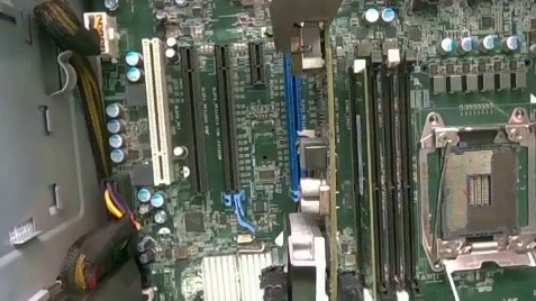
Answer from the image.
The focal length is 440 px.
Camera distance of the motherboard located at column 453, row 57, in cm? 27.6 cm
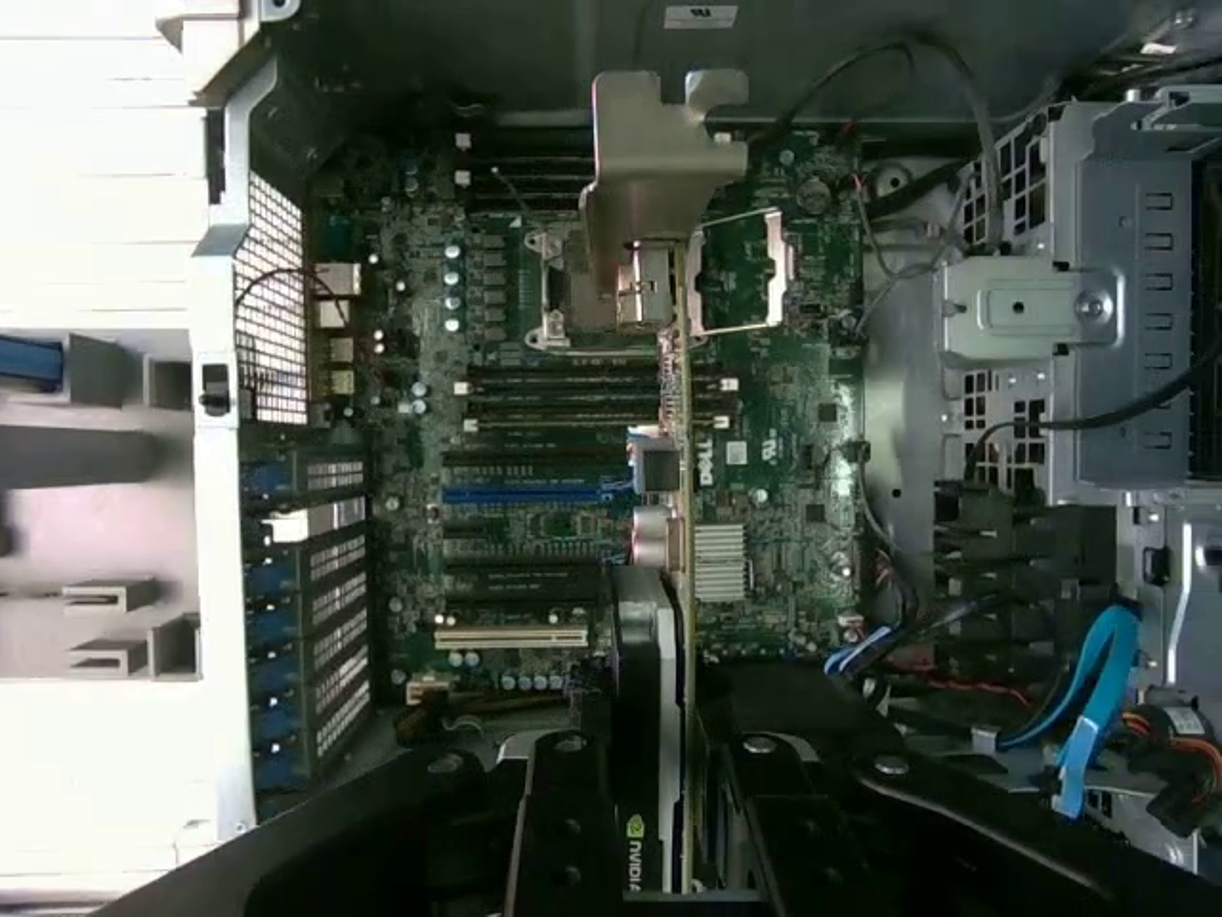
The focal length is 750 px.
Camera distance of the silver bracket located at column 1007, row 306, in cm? 35.5 cm
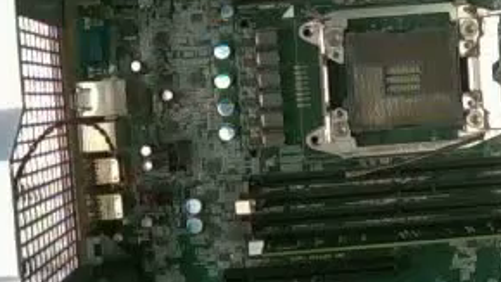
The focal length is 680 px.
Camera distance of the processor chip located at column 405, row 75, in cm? 35.2 cm
